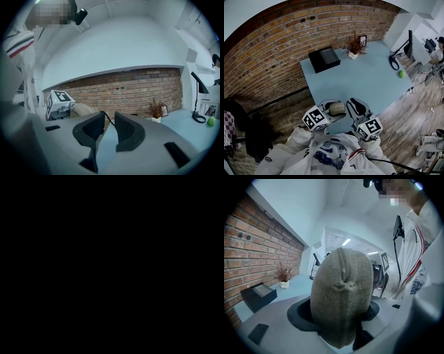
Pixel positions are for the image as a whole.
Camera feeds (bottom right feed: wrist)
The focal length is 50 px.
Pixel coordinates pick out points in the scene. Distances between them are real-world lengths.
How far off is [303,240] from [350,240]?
3.21 metres

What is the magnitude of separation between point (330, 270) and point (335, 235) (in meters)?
3.65

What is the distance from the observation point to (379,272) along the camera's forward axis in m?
0.10

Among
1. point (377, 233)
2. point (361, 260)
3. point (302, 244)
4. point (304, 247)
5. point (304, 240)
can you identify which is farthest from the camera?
point (377, 233)

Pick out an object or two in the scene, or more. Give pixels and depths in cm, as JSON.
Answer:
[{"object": "case", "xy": [340, 295], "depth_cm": 5.6}]

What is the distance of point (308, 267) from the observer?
114.0cm

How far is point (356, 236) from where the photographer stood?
55.37 inches

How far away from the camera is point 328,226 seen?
1204 millimetres

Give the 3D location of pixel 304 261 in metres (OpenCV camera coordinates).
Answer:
(-0.667, -0.155, 1.113)

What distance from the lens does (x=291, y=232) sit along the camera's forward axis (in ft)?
1.54

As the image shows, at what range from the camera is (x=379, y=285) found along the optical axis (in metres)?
0.11

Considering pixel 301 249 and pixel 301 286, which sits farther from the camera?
pixel 301 249

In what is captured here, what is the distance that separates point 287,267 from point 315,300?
91.9cm

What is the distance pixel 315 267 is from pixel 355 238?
1.74 metres

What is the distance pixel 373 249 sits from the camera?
3322 millimetres

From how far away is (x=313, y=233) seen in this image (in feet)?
3.54

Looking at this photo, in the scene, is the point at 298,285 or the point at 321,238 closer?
the point at 298,285

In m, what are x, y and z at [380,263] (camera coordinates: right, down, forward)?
(0.122, -0.012, 0.109)
